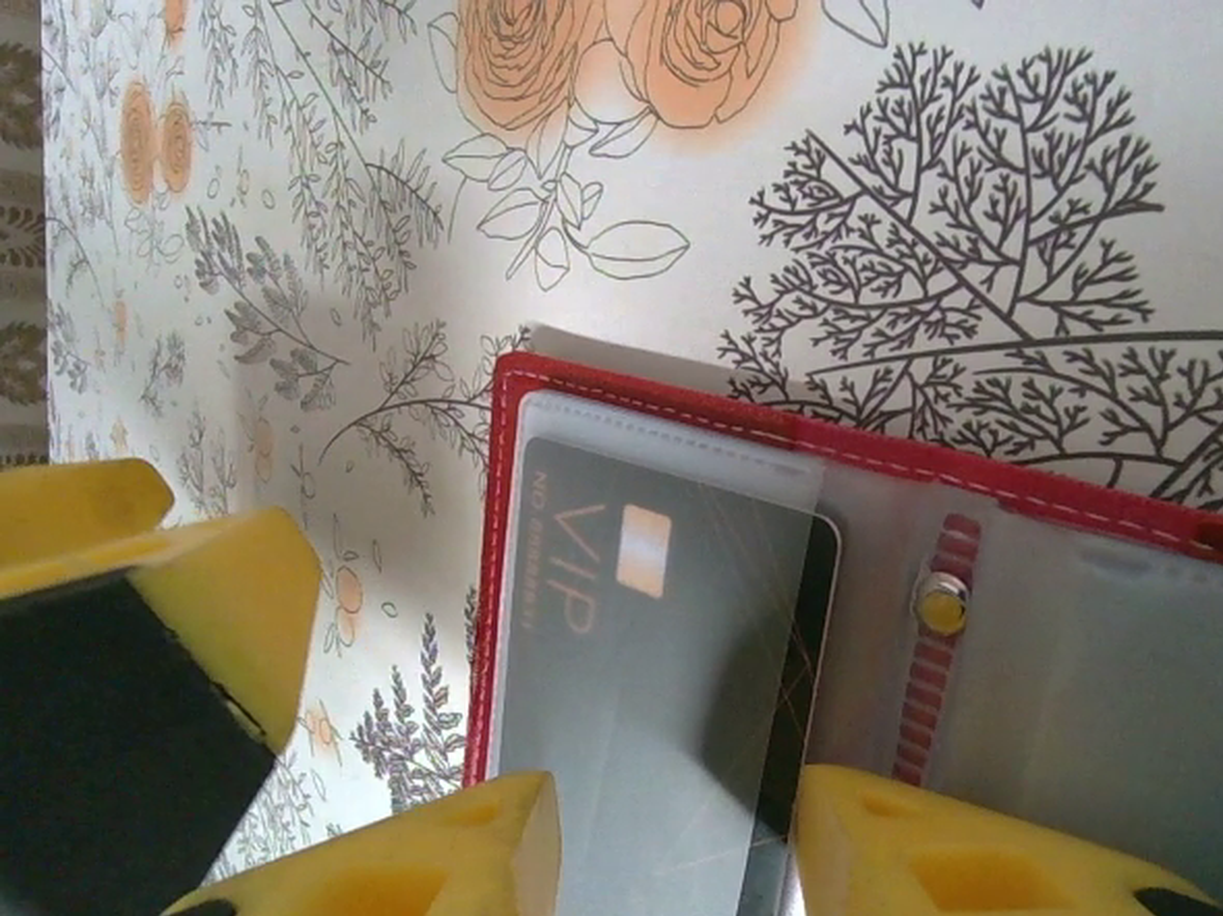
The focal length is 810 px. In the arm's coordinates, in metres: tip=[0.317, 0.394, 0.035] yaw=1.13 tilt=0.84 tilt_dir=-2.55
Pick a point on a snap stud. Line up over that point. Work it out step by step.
Snap stud: at (944, 608)
Where the gripper would land: (763, 765)
Error right in the image ≈ 0.025 m
Error up in the image ≈ 0.024 m
Image right, in the arm's axes = (cos(yaw), sin(yaw)) = (cos(1.13), sin(1.13)) = (0.427, 0.904)
Image up, in the arm's axes = (-sin(yaw), cos(yaw)) = (-0.904, 0.427)
Move = error right * image right + error up * image up = 0.025 * (0.427, 0.904) + 0.024 * (-0.904, 0.427) = (-0.011, 0.033) m
New position = tip + move = (0.317, 0.394) + (-0.011, 0.033) = (0.306, 0.427) m
Distance to move = sqrt((-0.011)^2 + 0.033^2) = 0.035 m
Already lined up (within 0.02 m)? 0.035 >= 0.02, so no
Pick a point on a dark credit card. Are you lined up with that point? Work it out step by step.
Dark credit card: at (622, 684)
Where the gripper would land: (763, 765)
Error right in the image ≈ -0.025 m
Error up in the image ≈ 0.007 m
Image right, in the arm's axes = (cos(yaw), sin(yaw)) = (cos(1.13), sin(1.13)) = (0.427, 0.904)
Image up, in the arm's axes = (-sin(yaw), cos(yaw)) = (-0.904, 0.427)
Move = error right * image right + error up * image up = -0.025 * (0.427, 0.904) + 0.007 * (-0.904, 0.427) = (-0.017, -0.020) m
New position = tip + move = (0.317, 0.394) + (-0.017, -0.020) = (0.300, 0.374) m
Distance to move = sqrt((-0.017)^2 + (-0.020)^2) = 0.026 m
Lined up (within 0.02 m)? 0.026 >= 0.02, so no
